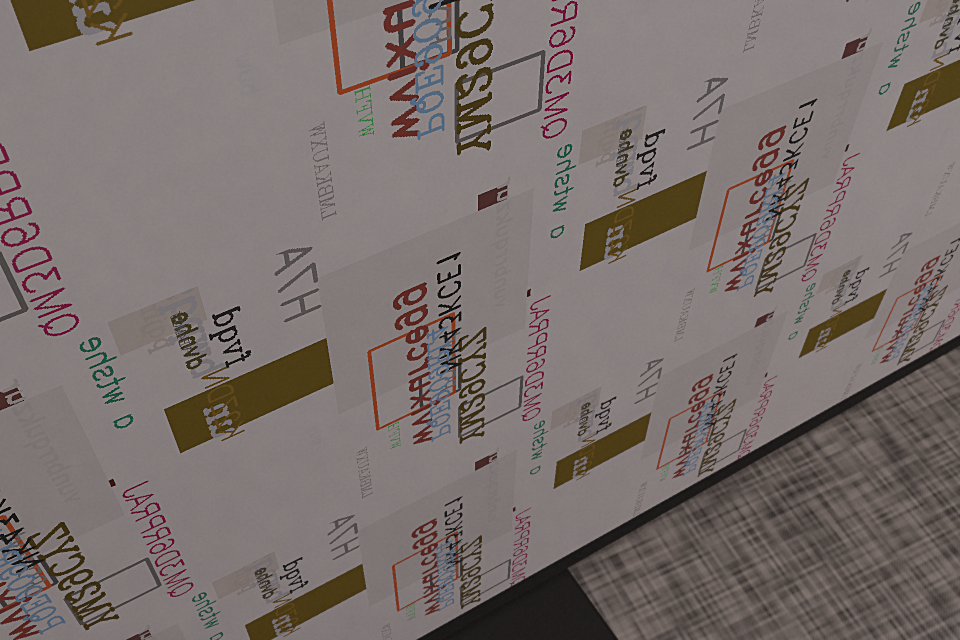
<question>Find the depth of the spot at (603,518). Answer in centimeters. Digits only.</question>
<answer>32.6</answer>
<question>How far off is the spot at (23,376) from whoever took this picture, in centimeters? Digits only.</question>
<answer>16.3</answer>
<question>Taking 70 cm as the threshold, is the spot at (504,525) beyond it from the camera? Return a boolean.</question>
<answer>false</answer>
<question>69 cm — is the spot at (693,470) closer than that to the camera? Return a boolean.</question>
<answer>true</answer>
